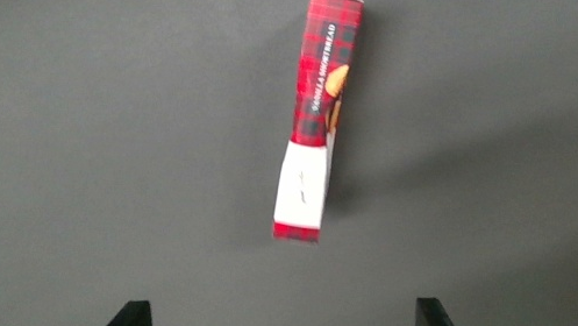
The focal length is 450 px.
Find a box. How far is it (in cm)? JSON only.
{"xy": [319, 117], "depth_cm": 35.5}
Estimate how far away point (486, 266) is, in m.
0.490
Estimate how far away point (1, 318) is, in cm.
53.9
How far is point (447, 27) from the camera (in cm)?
43.5
